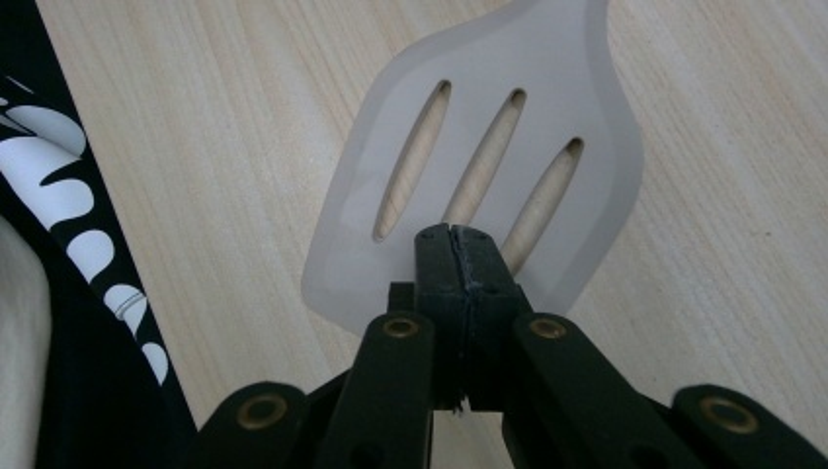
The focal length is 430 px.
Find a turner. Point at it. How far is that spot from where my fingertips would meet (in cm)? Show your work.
Where the fingertips would meet: at (446, 258), depth ≈ 11.2 cm
Turner: at (510, 75), depth ≈ 12.0 cm
Forward = object depth - fingertip depth = 12.0 - 11.2 = 0.8 cm
Right of the fingertips ≈ 1.9 cm
Down from the fingertips ≈ -5.2 cm
Total distance = √(forward² + right² + down²) = √(0.8² + 1.9² + (-5.2)²) = 5.6 cm
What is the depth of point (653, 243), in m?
0.111
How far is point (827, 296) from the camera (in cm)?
10.5
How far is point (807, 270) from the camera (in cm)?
10.6
